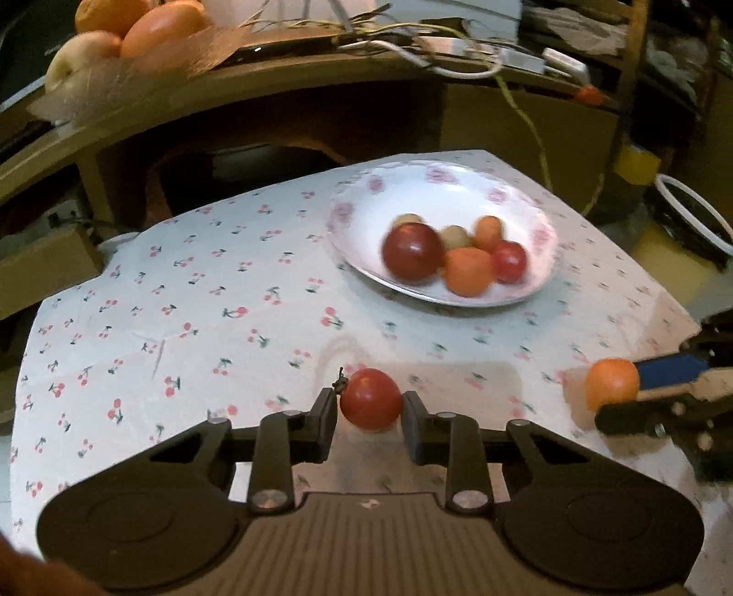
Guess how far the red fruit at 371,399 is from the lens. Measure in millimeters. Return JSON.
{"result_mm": 141}
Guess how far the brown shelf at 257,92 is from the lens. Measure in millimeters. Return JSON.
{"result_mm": 251}
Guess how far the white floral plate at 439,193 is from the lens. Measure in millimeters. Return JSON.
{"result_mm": 303}
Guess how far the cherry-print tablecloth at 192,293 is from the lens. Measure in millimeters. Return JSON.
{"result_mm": 236}
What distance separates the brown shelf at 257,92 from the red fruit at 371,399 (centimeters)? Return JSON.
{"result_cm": 28.5}
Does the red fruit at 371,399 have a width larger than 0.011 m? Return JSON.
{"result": true}
